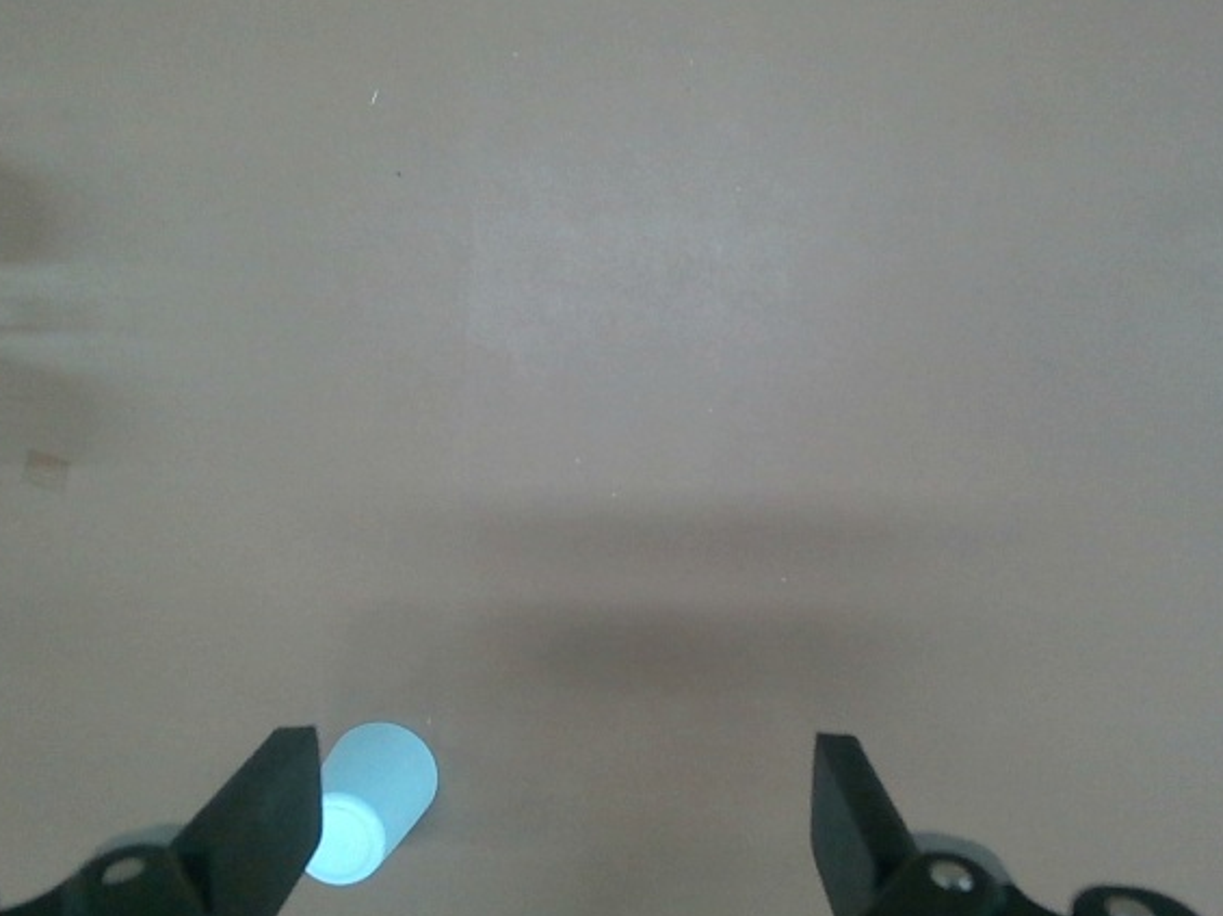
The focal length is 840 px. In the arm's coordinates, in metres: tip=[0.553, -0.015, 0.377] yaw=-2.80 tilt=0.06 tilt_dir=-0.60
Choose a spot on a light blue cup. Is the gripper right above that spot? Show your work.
Light blue cup: at (377, 769)
Going straight down, the gripper lands at: (629, 499)
Gap right in the image ≈ -0.157 m
Gap up in the image ≈ -0.164 m
Image right, in the arm's axes = (cos(yaw), sin(yaw)) = (cos(-2.80), sin(-2.80)) = (-0.942, -0.335)
Image up, in the arm's axes = (-sin(yaw), cos(yaw)) = (0.335, -0.942)
Move = gap right × image right + gap up × image up = -0.157 × (-0.942, -0.335) + (-0.164) × (0.335, -0.942) = (0.093, 0.207) m
New position = tip + move = (0.553, -0.015) + (0.093, 0.207) = (0.646, 0.192) m
Length of the move = √(0.093² + 0.207²) = 0.227 m
Lined up (within 0.02 m)? 0.227 ≥ 0.02, so no
